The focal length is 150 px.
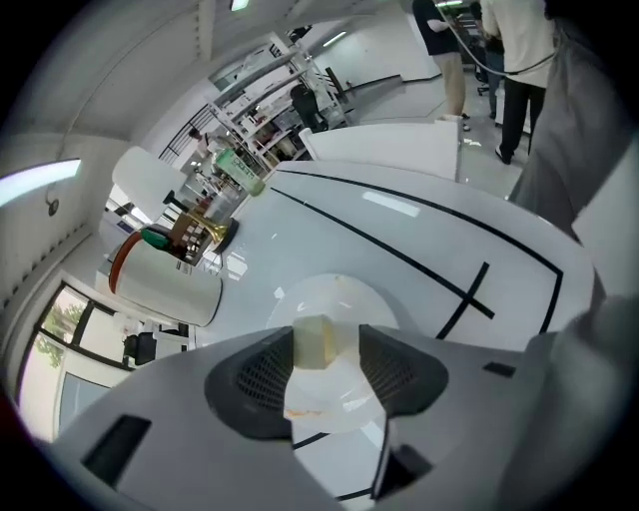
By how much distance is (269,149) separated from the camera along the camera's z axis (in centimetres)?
237.5

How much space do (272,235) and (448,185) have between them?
285mm

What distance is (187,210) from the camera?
340 millimetres

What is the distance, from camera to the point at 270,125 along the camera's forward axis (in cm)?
252.8

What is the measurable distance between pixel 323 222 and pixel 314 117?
2.626 meters

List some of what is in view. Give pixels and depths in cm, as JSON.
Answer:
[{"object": "small white plate", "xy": [344, 299], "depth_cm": 13.7}, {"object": "white table", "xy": [428, 230], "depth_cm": 13.0}]

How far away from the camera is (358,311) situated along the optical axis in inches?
4.97

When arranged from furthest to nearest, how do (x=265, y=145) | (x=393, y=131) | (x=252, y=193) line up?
(x=265, y=145) > (x=252, y=193) > (x=393, y=131)

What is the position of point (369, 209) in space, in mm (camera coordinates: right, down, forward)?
(60, -58, 181)

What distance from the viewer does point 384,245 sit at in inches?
5.86

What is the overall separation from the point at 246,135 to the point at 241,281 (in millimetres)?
2996

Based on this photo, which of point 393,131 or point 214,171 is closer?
point 393,131

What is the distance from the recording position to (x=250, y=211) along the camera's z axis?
1.380 feet

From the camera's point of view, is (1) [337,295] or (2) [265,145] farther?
(2) [265,145]

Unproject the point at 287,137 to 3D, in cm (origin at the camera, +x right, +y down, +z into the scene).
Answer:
(-64.5, -216.6, 232.2)

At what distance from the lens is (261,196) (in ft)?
1.430

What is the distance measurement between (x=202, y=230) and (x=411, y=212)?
425.3cm

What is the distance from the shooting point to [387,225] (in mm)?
158
